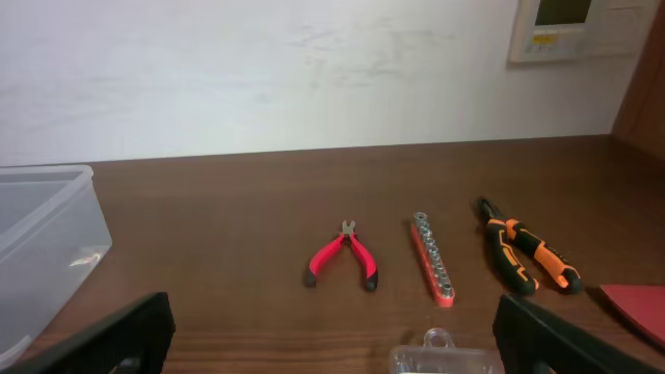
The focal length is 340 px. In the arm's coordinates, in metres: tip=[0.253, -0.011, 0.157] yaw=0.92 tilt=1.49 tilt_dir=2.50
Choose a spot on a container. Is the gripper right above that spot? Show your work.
Container: pixel (47, 249)
Spot straight below the gripper: below the picture
Offset right in the picture ~ -0.251 m
Offset up in the picture ~ 0.158 m
Picture right, in the arm's axes = (cos(yaw), sin(yaw)) = (cos(0.92), sin(0.92)) = (0.606, 0.796)
Picture up, in the arm's axes = (-sin(yaw), cos(yaw)) = (-0.796, 0.606)
Move = offset right * picture right + offset up * picture up = -0.251 * (0.606, 0.796) + 0.158 * (-0.796, 0.606) = (-0.278, -0.104) m
Target = tip + move = (0.253, -0.011) + (-0.278, -0.104) = (-0.025, -0.115) m
Distance to move = sqrt((-0.278)**2 + (-0.104)**2) = 0.297 m
Lined up (within 0.02 m)? 0.297 >= 0.02, so no
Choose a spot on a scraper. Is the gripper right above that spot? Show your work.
Scraper: pixel (639, 308)
Spot straight below the gripper: below the picture
Offset right in the picture ~ 0.251 m
Offset up in the picture ~ 0.131 m
Picture right, in the arm's axes = (cos(yaw), sin(yaw)) = (cos(0.92), sin(0.92)) = (0.606, 0.796)
Picture up, in the arm's axes = (-sin(yaw), cos(yaw)) = (-0.796, 0.606)
Move = offset right * picture right + offset up * picture up = 0.251 * (0.606, 0.796) + 0.131 * (-0.796, 0.606) = (0.048, 0.279) m
Target = tip + move = (0.253, -0.011) + (0.048, 0.279) = (0.301, 0.268) m
Distance to move = sqrt(0.048**2 + 0.279**2) = 0.283 m
Lined up (within 0.02 m)? 0.283 >= 0.02, so no
